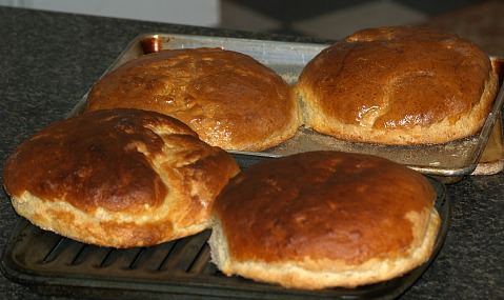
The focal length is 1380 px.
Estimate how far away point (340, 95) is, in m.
1.440
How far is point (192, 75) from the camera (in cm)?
145.2
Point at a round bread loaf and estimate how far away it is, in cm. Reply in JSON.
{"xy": [117, 179], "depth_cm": 119.5}
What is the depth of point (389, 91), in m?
1.427
